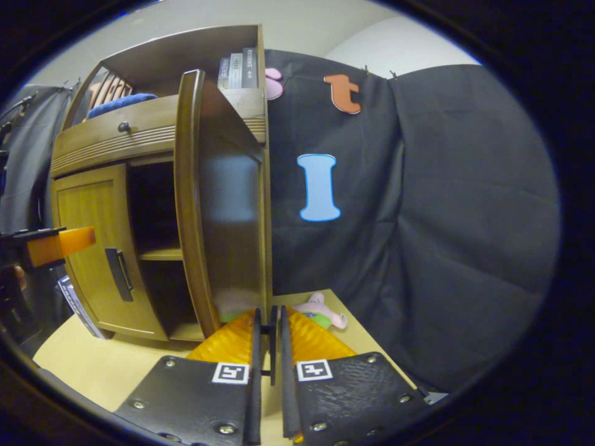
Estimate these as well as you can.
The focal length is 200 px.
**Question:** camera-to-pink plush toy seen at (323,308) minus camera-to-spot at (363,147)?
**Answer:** about -268 millimeters

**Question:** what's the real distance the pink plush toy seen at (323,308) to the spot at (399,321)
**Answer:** about 672 millimeters

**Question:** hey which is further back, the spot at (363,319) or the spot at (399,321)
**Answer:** the spot at (363,319)

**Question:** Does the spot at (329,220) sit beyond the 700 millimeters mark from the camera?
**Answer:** yes

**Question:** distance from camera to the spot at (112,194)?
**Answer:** about 250 millimeters

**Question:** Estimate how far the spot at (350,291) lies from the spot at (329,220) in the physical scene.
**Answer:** about 458 millimeters

